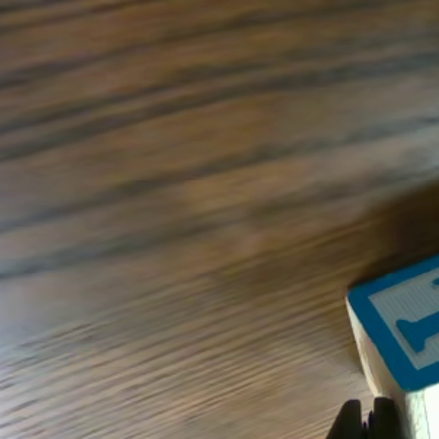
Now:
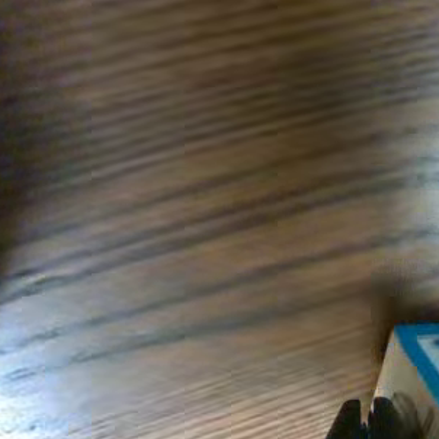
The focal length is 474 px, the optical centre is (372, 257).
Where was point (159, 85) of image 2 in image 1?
out of view
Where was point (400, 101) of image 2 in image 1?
out of view
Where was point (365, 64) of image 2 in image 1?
out of view
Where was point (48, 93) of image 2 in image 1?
out of view
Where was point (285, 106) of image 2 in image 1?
out of view
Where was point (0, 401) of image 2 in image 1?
out of view
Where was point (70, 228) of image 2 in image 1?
out of view
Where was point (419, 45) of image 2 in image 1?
out of view
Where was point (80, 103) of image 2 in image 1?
out of view
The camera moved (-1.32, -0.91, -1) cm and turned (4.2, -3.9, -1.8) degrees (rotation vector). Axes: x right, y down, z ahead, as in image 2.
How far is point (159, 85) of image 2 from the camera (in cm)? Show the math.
Match in image 1: out of view, so can't triangulate
Depth ≈ 7.0 cm
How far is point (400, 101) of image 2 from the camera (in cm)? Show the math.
Match in image 1: out of view, so can't triangulate
Depth ≈ 8.2 cm
